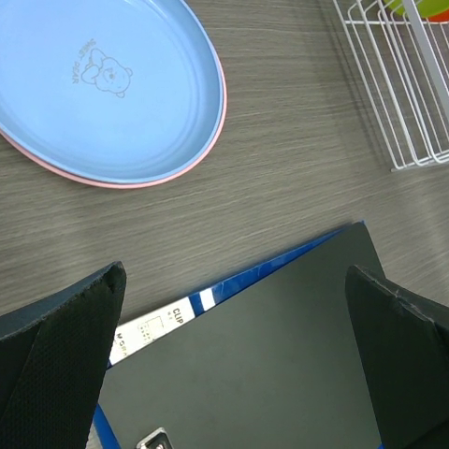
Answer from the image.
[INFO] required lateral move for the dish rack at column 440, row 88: Right.
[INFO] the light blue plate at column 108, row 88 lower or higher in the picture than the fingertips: Higher.
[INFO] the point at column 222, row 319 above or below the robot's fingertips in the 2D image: Below.
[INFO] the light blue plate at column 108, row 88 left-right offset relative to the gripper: Left: 108 mm.
